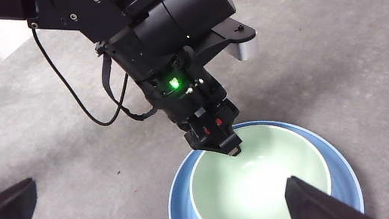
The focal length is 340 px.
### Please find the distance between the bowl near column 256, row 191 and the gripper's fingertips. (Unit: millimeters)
About 295 millimeters from the bowl near column 256, row 191.

